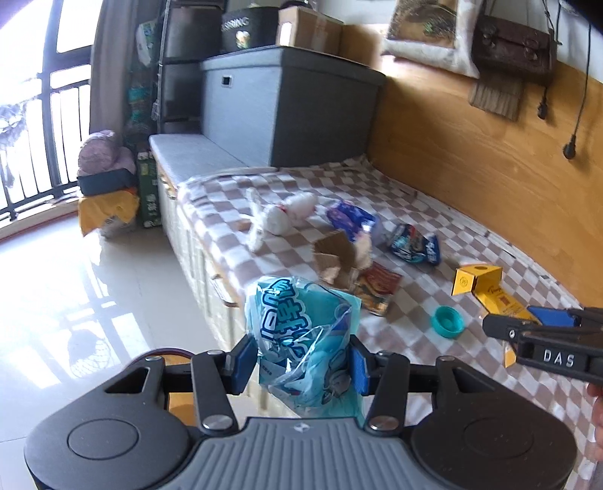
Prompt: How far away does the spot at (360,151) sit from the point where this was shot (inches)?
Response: 32.9 in.

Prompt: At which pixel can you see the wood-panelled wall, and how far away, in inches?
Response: (471,158), 23.0 in

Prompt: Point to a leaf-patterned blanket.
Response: This photo doesn't show any leaf-patterned blanket.

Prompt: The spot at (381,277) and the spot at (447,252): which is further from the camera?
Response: The spot at (447,252).

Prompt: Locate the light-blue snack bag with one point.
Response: (302,331)

